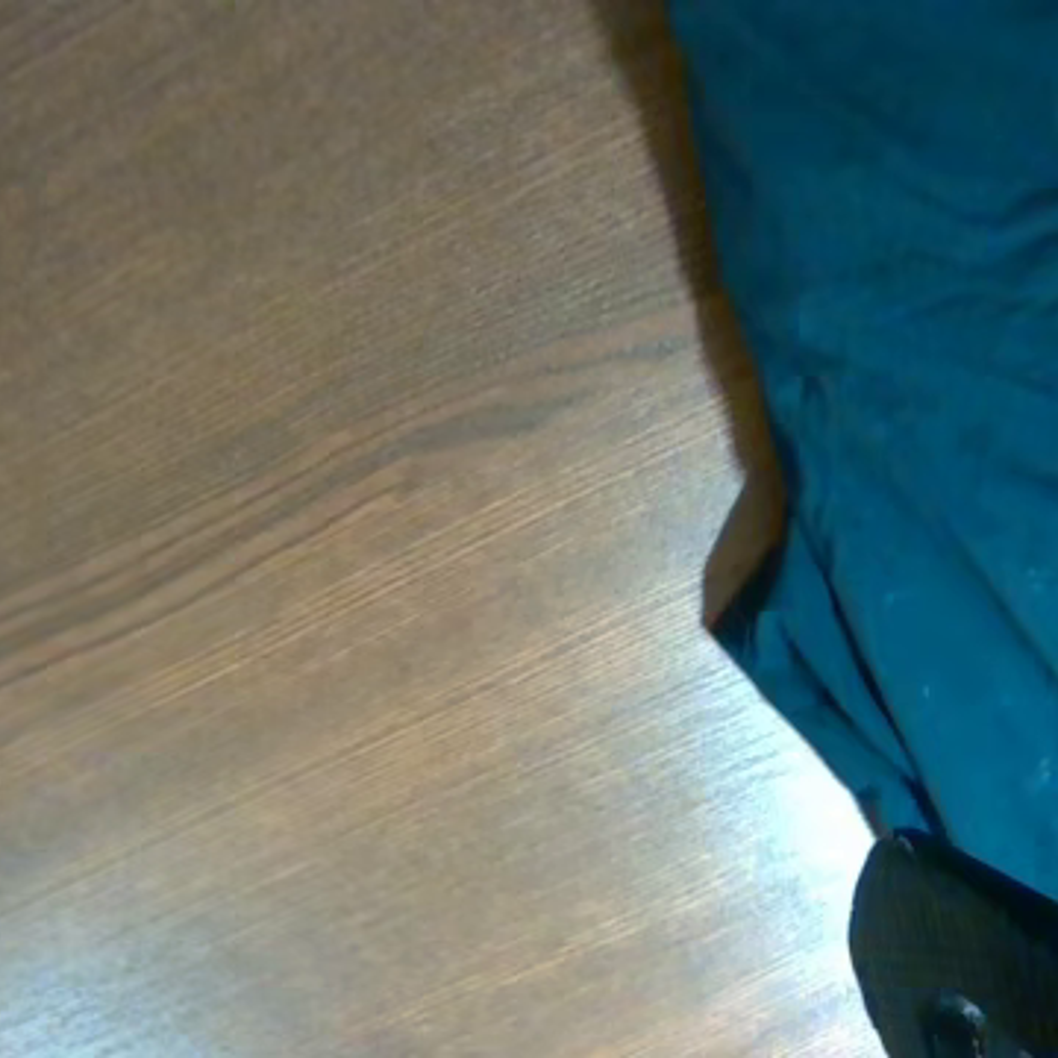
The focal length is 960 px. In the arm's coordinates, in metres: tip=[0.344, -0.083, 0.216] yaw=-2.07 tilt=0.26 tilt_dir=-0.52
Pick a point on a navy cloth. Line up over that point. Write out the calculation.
Navy cloth: pixel (1033, 186)
Where the gripper would land: (416, 515)
Offset right in the picture ≈ 0.172 m
Offset up in the picture ≈ 0.100 m
Picture right, in the arm's axes = (cos(yaw), sin(yaw)) = (cos(-2.07), sin(-2.07)) = (-0.479, -0.878)
Picture up, in the arm's axes = (-sin(yaw), cos(yaw)) = (0.878, -0.479)
Move = offset right × picture right + offset up × picture up = 0.172 × (-0.479, -0.878) + 0.100 × (0.878, -0.479) = (0.005, -0.199) m
New position = tip + move = (0.344, -0.083) + (0.005, -0.199) = (0.349, -0.282) m
Length of the move = √(0.005² + (-0.199)²) = 0.199 m
Lined up to begin with (within 0.02 m)? 0.199 ≥ 0.02, so no
